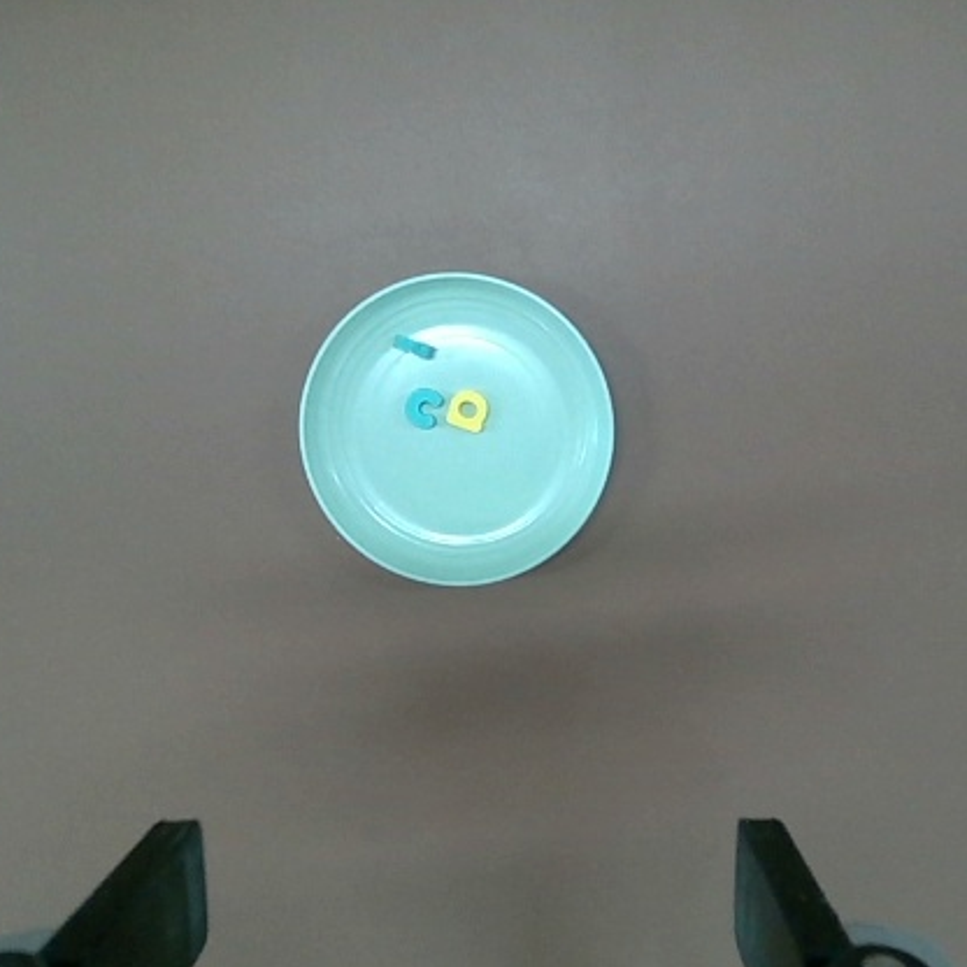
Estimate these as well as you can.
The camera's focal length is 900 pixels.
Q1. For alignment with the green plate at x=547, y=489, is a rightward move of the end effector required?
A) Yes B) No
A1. A

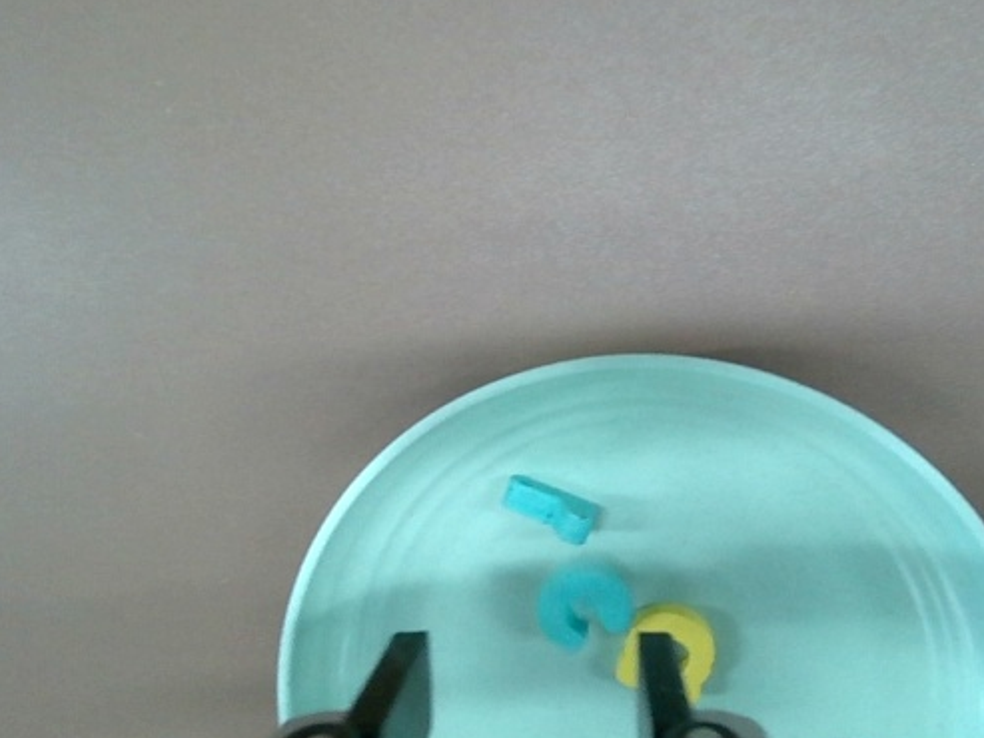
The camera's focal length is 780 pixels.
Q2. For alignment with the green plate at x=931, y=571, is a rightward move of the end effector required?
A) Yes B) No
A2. A

